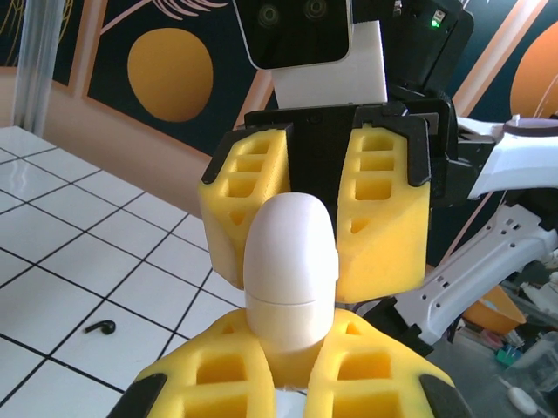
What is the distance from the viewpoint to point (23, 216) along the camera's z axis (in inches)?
19.73

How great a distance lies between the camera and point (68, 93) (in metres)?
0.718

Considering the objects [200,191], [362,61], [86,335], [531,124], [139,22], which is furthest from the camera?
[139,22]

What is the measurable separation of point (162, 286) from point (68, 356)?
16.2cm

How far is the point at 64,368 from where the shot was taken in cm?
35.2

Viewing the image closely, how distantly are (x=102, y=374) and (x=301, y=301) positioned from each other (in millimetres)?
383

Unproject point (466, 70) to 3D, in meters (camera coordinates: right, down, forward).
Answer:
(0.339, -0.252, 0.611)

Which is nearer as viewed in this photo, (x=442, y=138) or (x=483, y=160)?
(x=442, y=138)

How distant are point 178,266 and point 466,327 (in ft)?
2.230

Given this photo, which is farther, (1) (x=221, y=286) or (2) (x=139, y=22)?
(2) (x=139, y=22)

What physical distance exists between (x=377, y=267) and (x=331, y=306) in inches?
0.86

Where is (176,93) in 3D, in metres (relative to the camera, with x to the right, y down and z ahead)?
(-0.204, -0.237, 0.694)

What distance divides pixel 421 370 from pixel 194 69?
0.709 meters

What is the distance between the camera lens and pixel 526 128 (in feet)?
1.024

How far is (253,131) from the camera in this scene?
141 mm

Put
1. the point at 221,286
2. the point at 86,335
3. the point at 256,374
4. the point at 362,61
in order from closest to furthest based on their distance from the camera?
the point at 256,374 → the point at 362,61 → the point at 86,335 → the point at 221,286

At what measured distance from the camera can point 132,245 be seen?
0.557 m

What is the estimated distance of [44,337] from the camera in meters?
0.369

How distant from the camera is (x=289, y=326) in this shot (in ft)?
0.239

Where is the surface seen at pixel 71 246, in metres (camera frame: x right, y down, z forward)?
(-0.298, 0.052, 0.496)

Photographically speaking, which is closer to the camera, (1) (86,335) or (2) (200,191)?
(2) (200,191)

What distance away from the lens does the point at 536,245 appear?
1.263 ft

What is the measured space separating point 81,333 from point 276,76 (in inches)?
15.09
